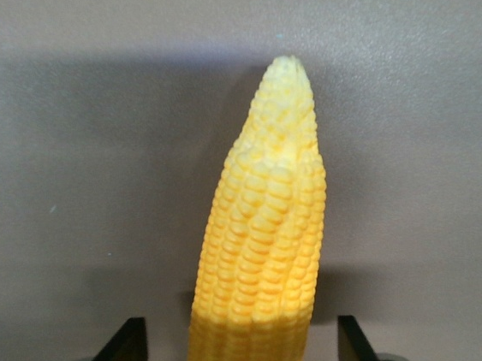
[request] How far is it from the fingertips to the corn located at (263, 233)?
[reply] 80 millimeters
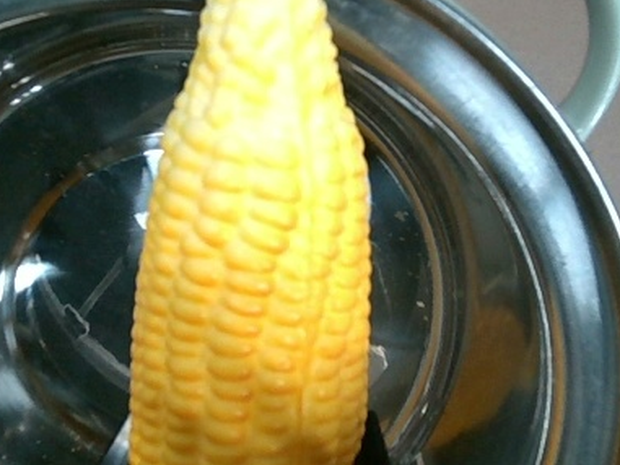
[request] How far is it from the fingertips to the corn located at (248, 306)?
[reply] 66 millimeters
